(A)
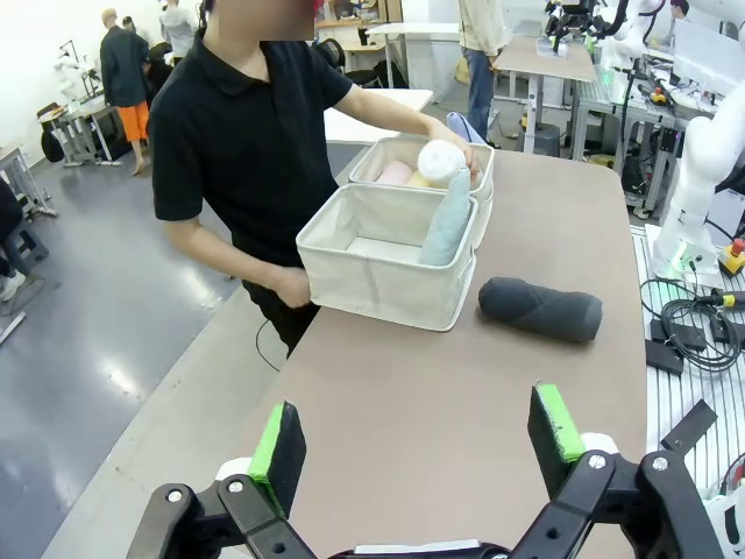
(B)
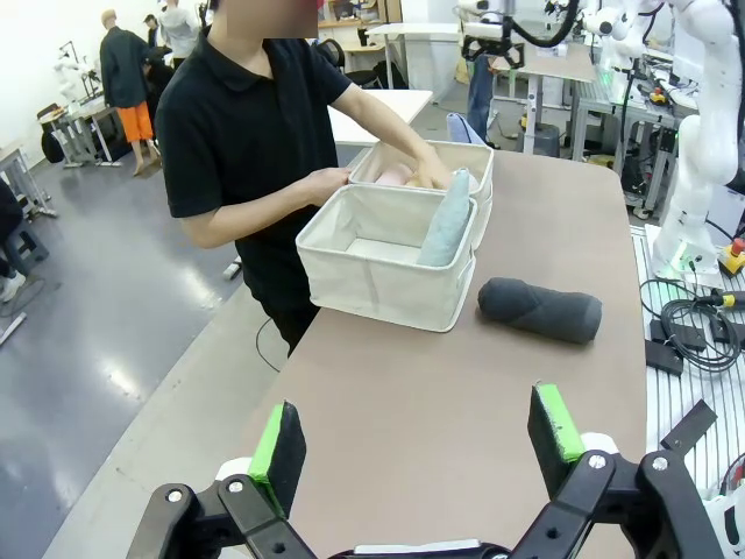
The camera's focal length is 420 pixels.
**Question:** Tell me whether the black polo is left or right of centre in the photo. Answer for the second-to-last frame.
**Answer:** Left

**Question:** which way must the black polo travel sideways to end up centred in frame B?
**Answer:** Right

